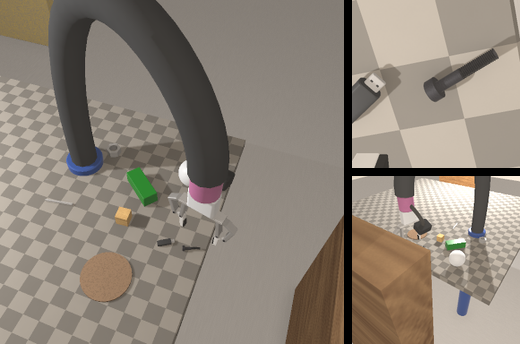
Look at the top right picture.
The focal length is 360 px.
The point at 415,2 vs the point at 392,123, which is nearer the lens? Use a full sentence. In the depth comparison of the point at 415,2 and the point at 392,123, the closer one is the point at 415,2.
Camera distance of the plug at 355,102? Use a full sentence. The distance from the camera to the plug at 355,102 is 7.1 in.
What is the depth value of the bolt at 457,75? Use a full sentence. The bolt at 457,75 lies at roughly 6.7 in from the camera.
